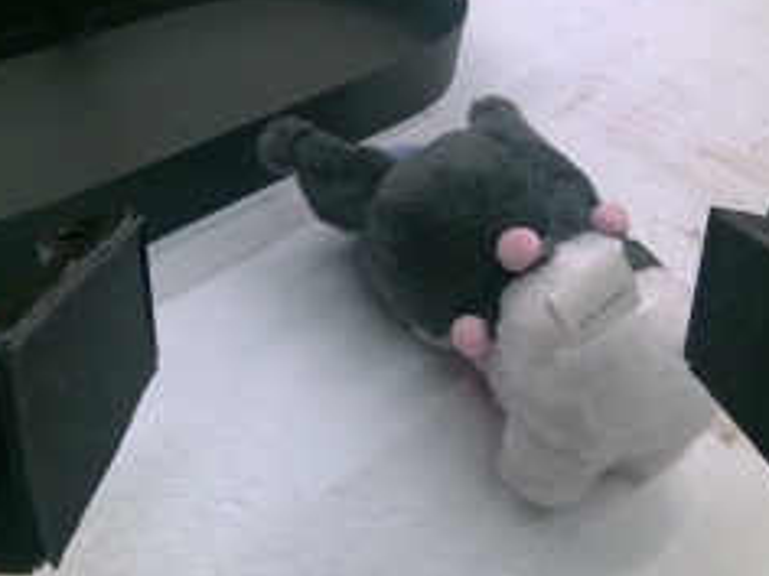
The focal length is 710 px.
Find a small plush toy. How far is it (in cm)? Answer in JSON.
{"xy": [503, 265], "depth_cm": 16.5}
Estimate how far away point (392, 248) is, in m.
0.181
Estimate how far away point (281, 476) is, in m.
0.168
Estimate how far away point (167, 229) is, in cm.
22.4
